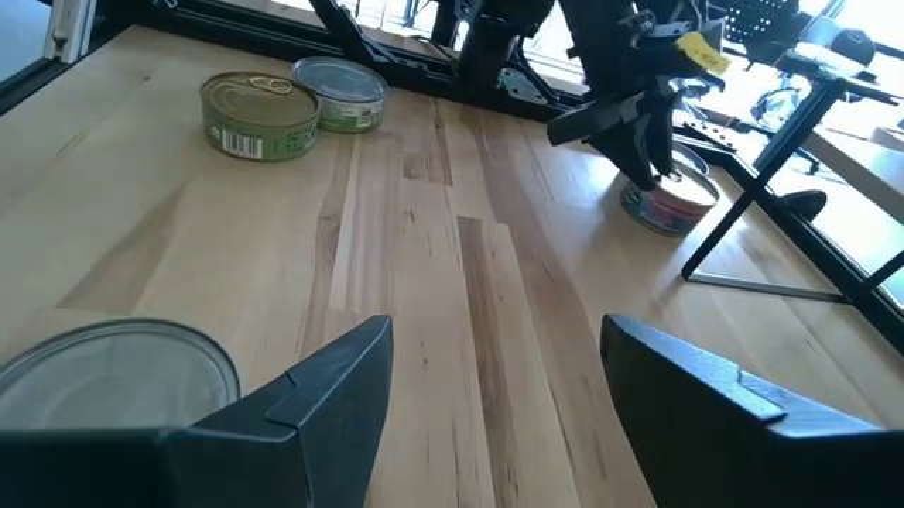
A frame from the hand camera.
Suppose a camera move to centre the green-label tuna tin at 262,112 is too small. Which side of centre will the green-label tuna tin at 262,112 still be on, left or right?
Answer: left
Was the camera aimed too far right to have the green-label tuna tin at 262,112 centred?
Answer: yes
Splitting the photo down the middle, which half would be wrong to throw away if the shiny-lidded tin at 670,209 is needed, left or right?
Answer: right
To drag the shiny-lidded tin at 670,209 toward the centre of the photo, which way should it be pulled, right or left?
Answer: left
